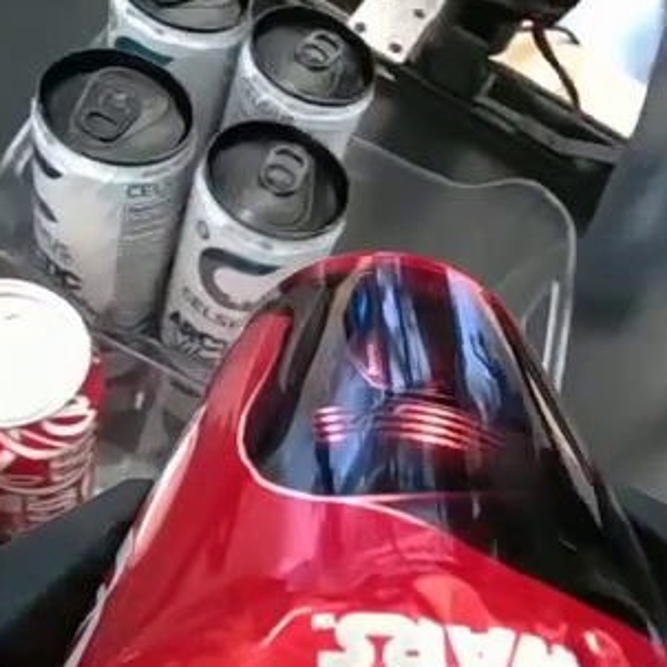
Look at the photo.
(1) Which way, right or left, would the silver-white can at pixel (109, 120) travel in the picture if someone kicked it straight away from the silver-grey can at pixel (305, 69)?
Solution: left
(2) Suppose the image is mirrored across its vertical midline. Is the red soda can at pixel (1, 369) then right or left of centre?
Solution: right
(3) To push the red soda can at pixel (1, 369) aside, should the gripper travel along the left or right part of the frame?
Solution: left
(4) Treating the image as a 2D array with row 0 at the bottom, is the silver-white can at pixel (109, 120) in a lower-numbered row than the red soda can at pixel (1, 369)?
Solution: no
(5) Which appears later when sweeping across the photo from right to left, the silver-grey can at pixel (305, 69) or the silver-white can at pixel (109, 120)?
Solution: the silver-white can
